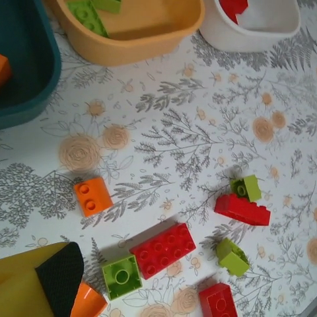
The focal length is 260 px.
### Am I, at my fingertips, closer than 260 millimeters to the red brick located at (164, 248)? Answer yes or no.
Yes

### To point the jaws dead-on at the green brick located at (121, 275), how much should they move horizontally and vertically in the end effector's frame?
The end effector points straight at the green brick located at (121, 275) after shifting 73 millimeters to the left and 135 millimeters down.

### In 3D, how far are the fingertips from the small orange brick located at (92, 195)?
Measured from the fingertips, the small orange brick located at (92, 195) is 175 millimeters away.

